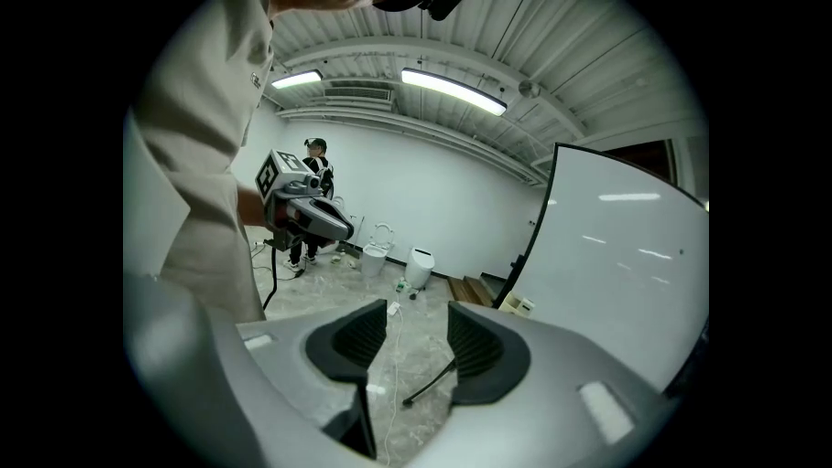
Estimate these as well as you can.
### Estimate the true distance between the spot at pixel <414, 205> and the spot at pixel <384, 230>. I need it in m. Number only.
0.77

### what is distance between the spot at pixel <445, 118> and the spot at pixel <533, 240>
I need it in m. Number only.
2.56

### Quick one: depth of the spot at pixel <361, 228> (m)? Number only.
2.64

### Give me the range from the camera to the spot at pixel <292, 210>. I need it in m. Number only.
0.15

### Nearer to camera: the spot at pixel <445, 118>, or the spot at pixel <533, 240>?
spot at pixel <533, 240>

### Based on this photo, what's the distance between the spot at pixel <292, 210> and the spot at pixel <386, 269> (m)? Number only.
2.42

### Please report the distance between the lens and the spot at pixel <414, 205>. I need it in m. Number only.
2.57

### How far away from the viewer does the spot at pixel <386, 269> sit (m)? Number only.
2.43

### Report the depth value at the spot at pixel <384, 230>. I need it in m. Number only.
2.22

